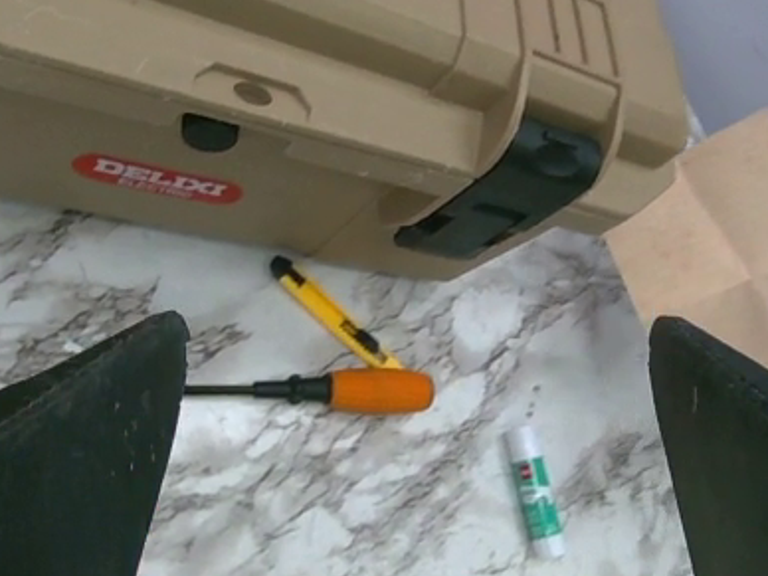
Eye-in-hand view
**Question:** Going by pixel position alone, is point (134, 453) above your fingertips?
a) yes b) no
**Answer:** b

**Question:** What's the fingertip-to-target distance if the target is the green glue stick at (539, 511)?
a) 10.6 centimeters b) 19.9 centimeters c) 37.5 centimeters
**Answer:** c

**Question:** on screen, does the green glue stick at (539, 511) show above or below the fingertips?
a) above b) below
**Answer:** b

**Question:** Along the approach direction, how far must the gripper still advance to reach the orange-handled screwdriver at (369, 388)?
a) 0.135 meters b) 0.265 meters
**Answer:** a

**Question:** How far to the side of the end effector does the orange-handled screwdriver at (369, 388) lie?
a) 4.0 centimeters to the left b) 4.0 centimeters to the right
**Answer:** a

